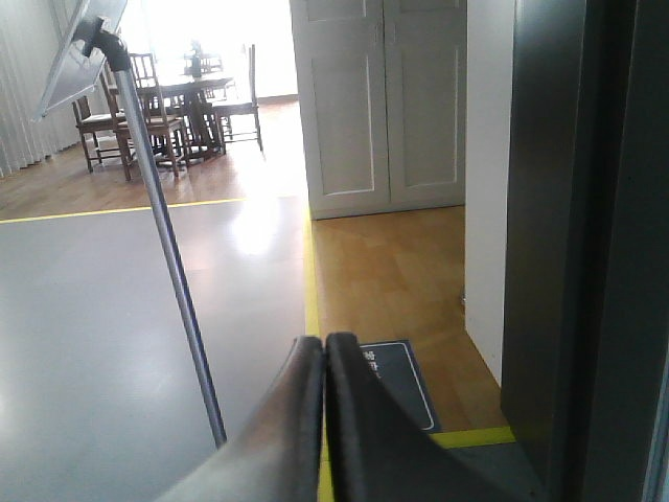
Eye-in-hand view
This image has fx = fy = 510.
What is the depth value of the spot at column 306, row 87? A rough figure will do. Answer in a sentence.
It's roughly 2.7 metres from the lens.
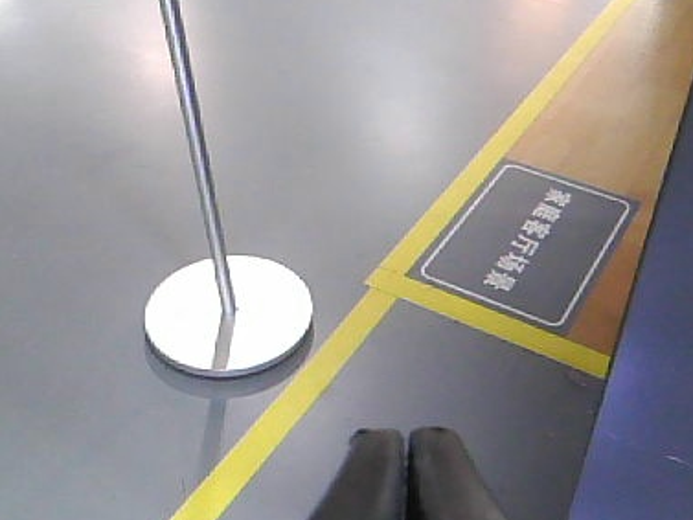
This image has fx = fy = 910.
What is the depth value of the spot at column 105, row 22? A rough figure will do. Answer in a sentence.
It's roughly 2.4 metres from the lens.
